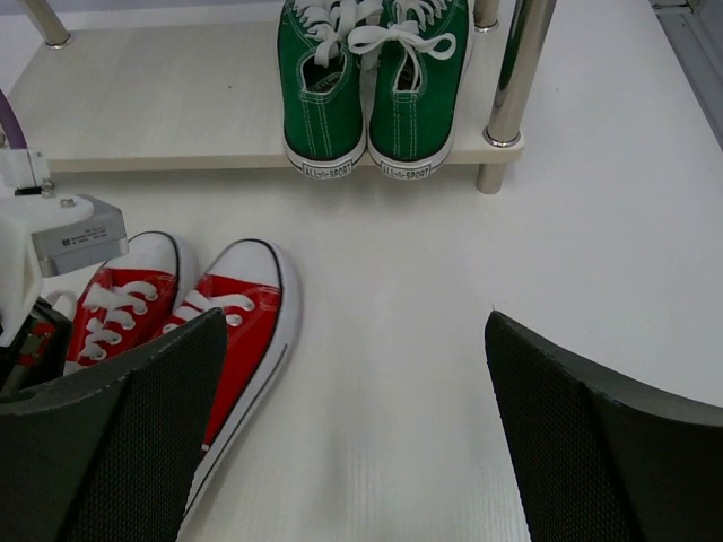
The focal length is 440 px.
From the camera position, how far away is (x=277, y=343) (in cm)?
32.7

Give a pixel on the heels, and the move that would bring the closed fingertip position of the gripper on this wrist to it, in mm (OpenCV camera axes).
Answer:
(408, 127), offset (34, -117, 156)

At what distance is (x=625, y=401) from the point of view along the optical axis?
77 millimetres

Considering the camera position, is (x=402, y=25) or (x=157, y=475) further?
(x=402, y=25)

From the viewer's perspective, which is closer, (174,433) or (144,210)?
(174,433)

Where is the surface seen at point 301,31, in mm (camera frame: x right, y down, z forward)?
(-53, -205, 376)

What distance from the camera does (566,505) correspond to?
92mm

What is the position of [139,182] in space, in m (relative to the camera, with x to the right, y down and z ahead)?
(-0.232, -0.092, 0.456)

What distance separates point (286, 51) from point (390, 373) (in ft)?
0.921

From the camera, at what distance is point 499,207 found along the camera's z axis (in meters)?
0.410

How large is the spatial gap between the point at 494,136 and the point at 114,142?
0.333 meters

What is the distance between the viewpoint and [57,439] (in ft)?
0.225

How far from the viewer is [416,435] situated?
0.316 meters

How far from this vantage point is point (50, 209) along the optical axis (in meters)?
0.193

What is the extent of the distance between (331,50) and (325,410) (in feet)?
0.913

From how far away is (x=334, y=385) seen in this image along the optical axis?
33.8 centimetres

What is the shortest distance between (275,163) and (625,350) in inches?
12.58

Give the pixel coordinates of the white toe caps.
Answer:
(242,265)

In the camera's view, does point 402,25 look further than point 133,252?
No
